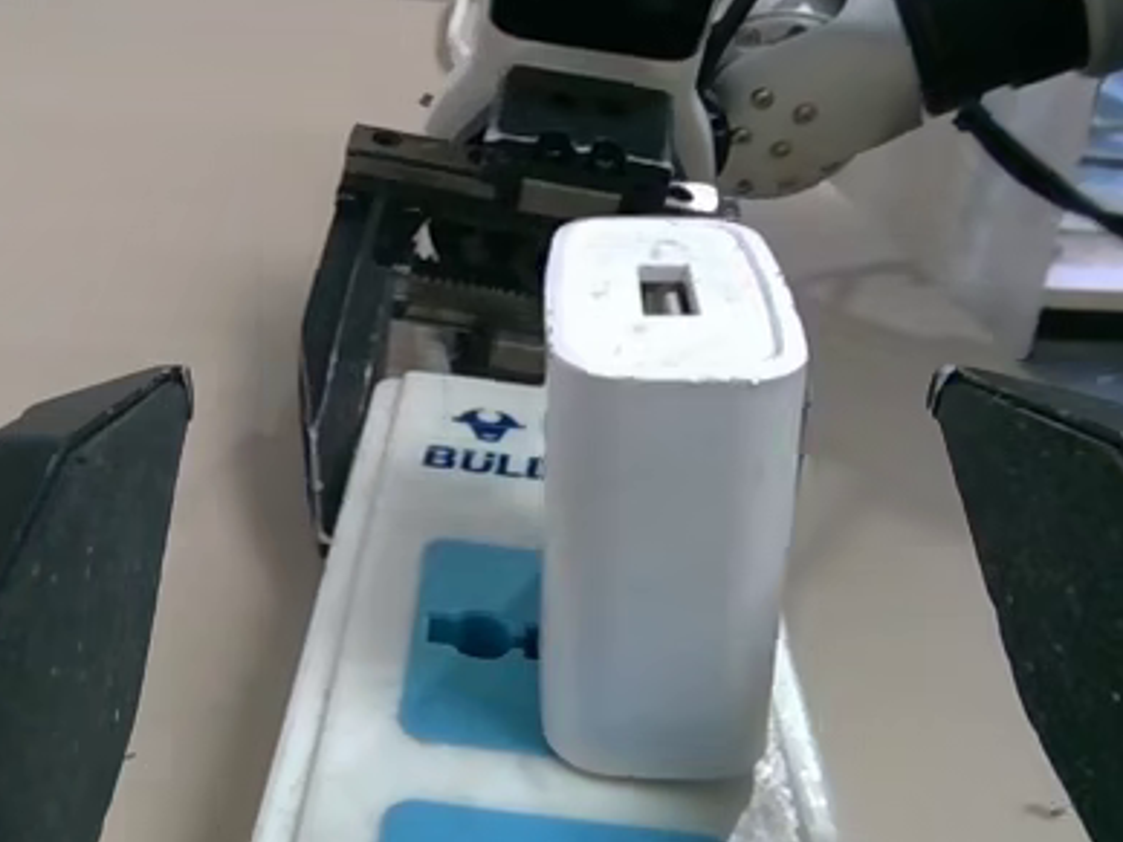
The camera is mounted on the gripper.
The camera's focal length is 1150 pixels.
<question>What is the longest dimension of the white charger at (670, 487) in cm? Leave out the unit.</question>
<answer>6.3</answer>
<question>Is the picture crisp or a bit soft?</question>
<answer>A bit soft</answer>
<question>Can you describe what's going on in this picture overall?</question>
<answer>A white block-shaped plug or charger stands on a white power strip with blue panels, on a plain beige surface. Dark gripper fingers come in from the left and right edges, and another robot arm with a black gripper is around the far end of the strip.</answer>
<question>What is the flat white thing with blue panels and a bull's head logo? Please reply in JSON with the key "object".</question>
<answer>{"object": "power strip"}</answer>
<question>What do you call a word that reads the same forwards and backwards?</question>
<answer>A palindrome</answer>
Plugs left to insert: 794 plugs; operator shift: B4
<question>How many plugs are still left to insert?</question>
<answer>There are 794 plugs left to insert.</answer>
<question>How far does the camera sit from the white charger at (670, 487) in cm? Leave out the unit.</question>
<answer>11.1</answer>
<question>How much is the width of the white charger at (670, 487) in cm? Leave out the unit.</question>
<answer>2.5</answer>
